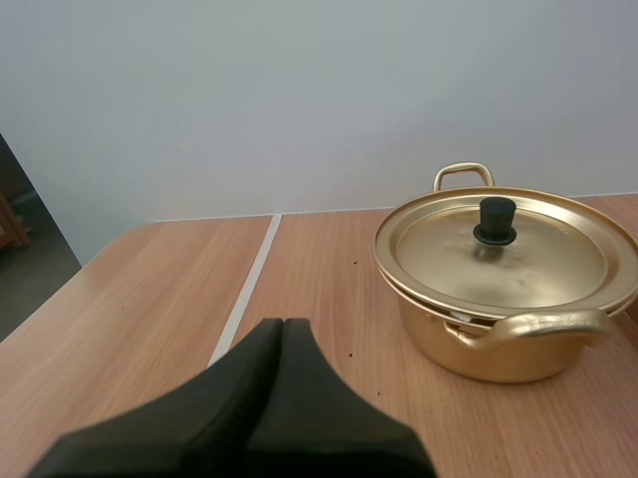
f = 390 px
The spot at <564, 245> — depth? -> The depth of the spot at <564, 245> is 259 millimeters.
The spot at <422, 102> — depth? -> The depth of the spot at <422, 102> is 421 millimeters.
The spot at <436, 389> — depth? -> The depth of the spot at <436, 389> is 257 millimeters.
The spot at <296, 65> — depth? -> The depth of the spot at <296, 65> is 413 millimeters.
The spot at <77, 76> — depth? -> The depth of the spot at <77, 76> is 441 millimeters.
The spot at <250, 104> — depth? -> The depth of the spot at <250, 104> is 440 millimeters.
